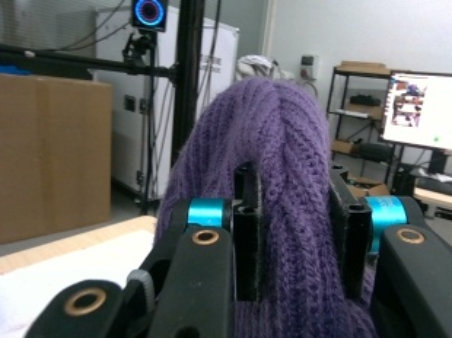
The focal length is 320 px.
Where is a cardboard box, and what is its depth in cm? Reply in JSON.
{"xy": [28, 123], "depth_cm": 159.2}
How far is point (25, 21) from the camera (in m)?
2.263
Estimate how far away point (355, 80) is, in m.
3.296
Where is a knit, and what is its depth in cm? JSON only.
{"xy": [263, 126], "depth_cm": 9.2}
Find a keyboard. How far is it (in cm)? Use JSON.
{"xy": [432, 185], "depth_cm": 140.2}
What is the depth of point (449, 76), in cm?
148.6
